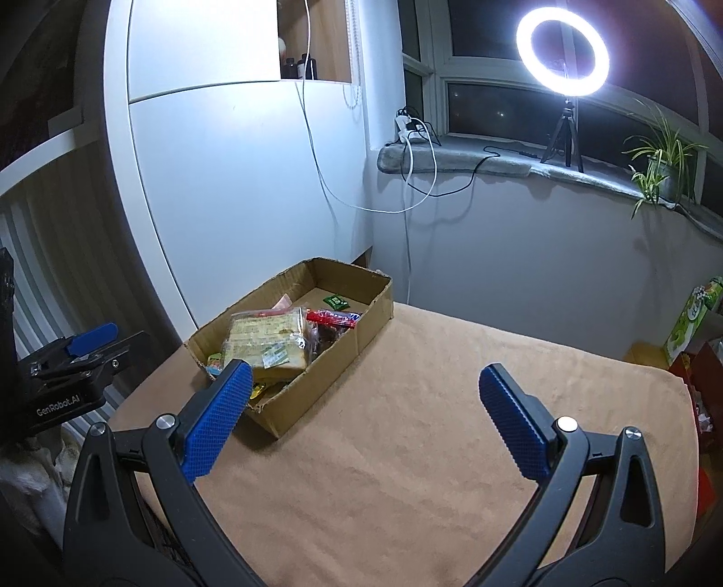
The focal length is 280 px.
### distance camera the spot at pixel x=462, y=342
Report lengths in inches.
around 14.1 inches

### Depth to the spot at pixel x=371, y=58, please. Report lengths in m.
around 0.619 metres

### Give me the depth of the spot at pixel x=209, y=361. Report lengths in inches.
around 12.6 inches

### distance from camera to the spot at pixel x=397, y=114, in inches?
around 32.7 inches

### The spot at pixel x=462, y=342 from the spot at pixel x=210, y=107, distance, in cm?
around 52.7 centimetres

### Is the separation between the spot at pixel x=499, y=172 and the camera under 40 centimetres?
no

